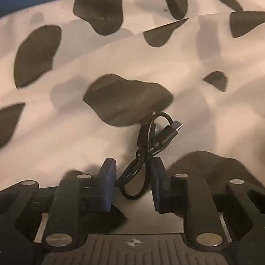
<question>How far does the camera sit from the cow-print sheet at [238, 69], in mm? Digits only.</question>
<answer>210</answer>
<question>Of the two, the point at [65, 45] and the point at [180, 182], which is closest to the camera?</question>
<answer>point at [180, 182]</answer>
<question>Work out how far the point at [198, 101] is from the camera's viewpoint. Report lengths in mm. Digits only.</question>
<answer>199</answer>
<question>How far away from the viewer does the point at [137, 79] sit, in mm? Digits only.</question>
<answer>212</answer>
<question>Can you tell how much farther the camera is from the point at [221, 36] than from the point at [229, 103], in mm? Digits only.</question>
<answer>29</answer>
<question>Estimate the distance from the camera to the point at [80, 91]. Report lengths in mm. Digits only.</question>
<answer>205</answer>
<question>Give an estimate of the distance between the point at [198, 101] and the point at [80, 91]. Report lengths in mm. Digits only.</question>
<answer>97</answer>
